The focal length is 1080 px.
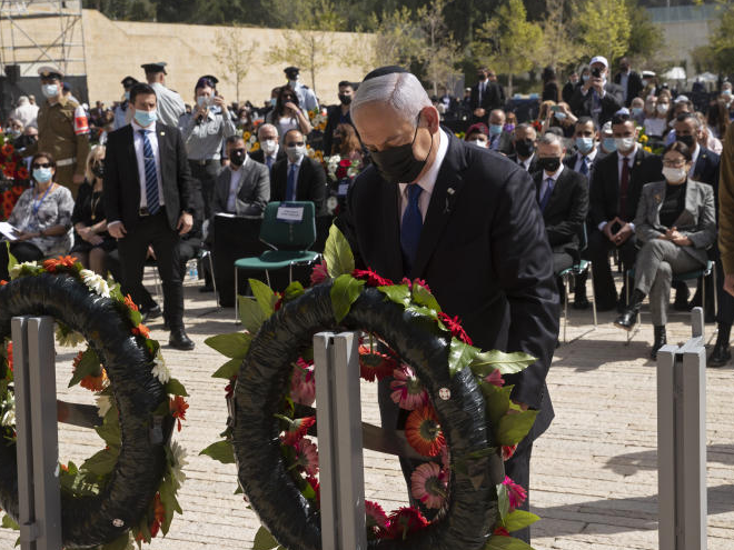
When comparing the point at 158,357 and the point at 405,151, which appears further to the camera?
the point at 158,357

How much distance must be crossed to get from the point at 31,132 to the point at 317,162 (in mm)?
5960

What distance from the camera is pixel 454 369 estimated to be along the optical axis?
260 cm

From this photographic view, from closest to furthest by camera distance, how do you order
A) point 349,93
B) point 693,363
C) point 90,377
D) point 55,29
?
point 693,363, point 90,377, point 349,93, point 55,29

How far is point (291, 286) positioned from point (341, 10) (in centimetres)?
7218

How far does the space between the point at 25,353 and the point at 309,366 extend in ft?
3.36

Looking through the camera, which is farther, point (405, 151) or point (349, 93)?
point (349, 93)

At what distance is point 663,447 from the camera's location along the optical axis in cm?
259

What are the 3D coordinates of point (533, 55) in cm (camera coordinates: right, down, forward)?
(877, -1161, 5634)

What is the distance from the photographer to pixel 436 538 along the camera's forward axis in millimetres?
2710

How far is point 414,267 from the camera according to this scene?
3.06 m

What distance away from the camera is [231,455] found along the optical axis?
310cm

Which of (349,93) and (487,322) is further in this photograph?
(349,93)

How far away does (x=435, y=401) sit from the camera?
8.63 feet

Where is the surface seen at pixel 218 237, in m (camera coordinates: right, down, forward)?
(-1.44, -0.37, 10.52)

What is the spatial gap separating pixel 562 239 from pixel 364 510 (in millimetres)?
6479

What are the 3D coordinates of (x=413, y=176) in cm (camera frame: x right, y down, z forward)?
(13, -27, 297)

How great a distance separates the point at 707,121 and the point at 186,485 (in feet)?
32.2

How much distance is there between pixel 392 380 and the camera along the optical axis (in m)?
2.86

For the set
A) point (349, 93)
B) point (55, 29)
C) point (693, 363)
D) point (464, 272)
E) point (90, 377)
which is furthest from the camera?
point (55, 29)

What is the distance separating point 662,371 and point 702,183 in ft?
21.0

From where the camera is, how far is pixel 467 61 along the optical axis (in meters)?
61.2

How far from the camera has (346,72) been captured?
180ft
